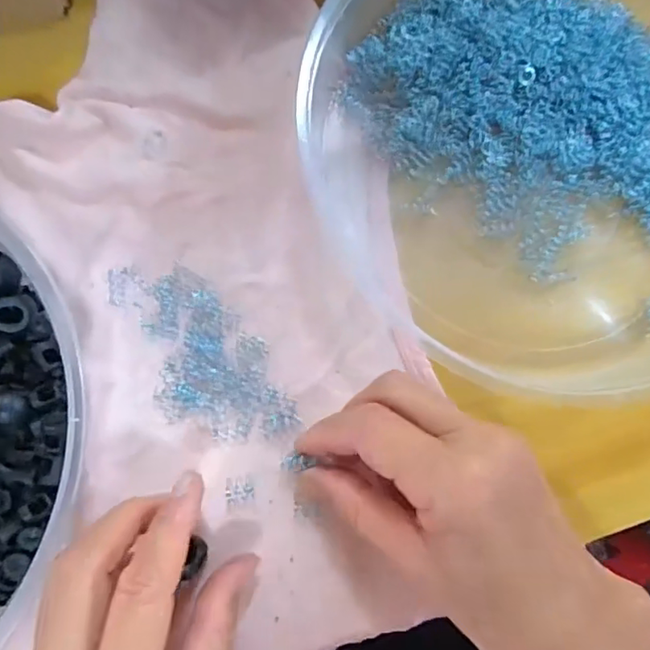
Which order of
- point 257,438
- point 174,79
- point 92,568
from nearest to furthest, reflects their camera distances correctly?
point 92,568
point 257,438
point 174,79

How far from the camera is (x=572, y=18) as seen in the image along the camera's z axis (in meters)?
0.28

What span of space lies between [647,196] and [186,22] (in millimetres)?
244

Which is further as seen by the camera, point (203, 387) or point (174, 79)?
point (174, 79)

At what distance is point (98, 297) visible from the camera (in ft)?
0.82

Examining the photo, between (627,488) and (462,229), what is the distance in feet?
0.49

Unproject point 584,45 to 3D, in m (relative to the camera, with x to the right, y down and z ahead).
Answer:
(0.128, -0.138, 0.275)

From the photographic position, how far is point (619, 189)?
0.903 feet

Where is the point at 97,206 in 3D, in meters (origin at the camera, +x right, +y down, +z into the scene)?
(-0.106, -0.055, 0.263)

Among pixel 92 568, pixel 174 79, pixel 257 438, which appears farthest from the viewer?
pixel 174 79

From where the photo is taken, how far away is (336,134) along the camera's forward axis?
0.879 ft

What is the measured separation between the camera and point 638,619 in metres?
0.20

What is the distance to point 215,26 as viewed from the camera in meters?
0.28

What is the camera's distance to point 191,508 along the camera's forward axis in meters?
0.21

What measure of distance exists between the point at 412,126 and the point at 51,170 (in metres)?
0.17

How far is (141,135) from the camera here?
0.27 meters

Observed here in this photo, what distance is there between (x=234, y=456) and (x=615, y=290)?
0.658ft

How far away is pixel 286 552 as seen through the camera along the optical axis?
238 millimetres

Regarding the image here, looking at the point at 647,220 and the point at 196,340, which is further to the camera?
the point at 647,220

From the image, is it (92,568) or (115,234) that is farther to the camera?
(115,234)

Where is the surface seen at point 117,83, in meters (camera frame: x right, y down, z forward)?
(-0.099, -0.115, 0.270)

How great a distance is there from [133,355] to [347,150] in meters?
0.14

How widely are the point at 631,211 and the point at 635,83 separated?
2.44 inches
